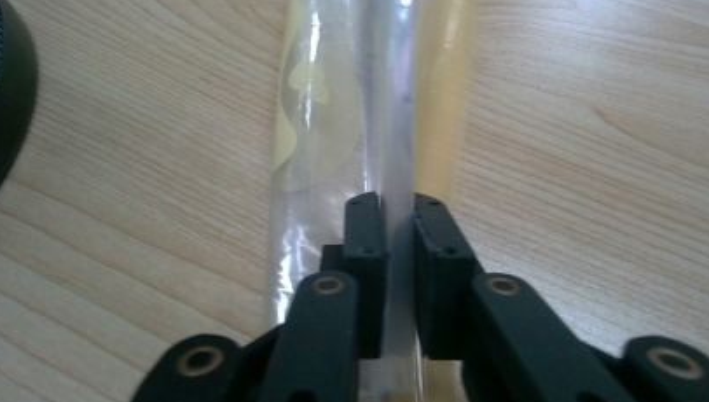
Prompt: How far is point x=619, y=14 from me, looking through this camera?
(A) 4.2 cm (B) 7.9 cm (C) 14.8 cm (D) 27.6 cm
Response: (C) 14.8 cm

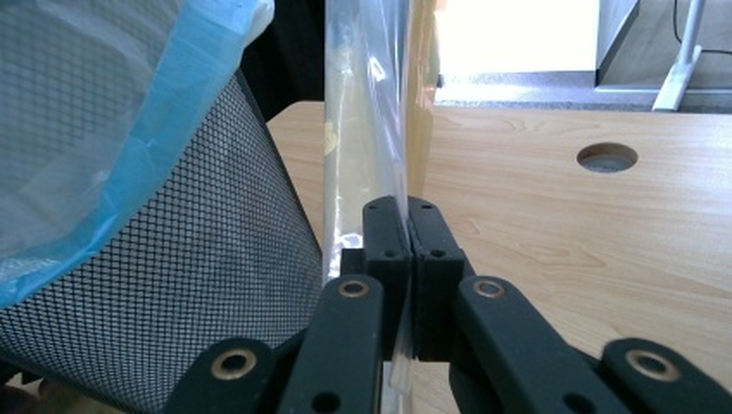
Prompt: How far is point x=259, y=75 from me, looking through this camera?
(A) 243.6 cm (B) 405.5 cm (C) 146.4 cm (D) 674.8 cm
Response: (C) 146.4 cm

